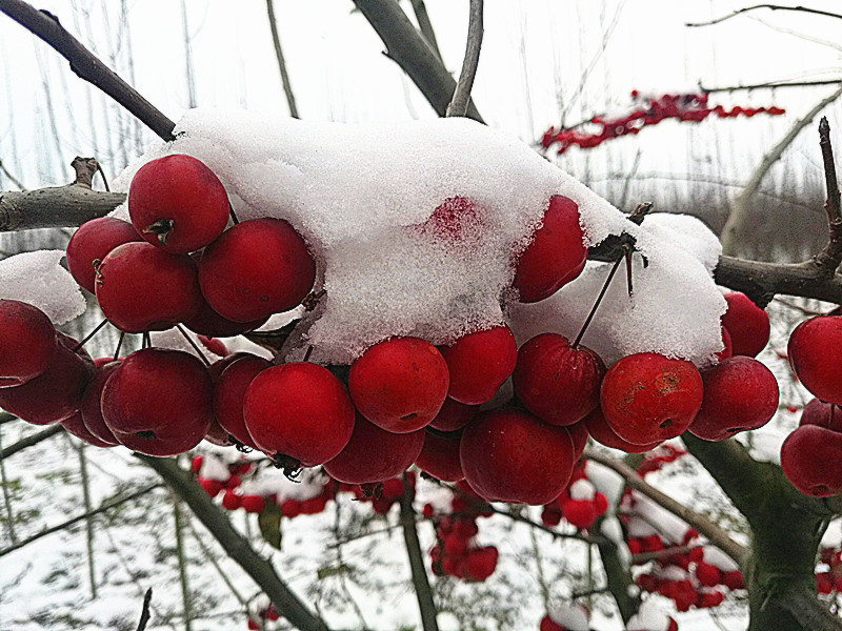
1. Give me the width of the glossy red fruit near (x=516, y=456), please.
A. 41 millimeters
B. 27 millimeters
B. 27 millimeters
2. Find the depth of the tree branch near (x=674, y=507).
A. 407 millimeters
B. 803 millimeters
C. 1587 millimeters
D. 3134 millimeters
A. 407 millimeters
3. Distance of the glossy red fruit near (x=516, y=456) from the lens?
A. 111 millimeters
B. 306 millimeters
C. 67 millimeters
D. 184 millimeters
D. 184 millimeters
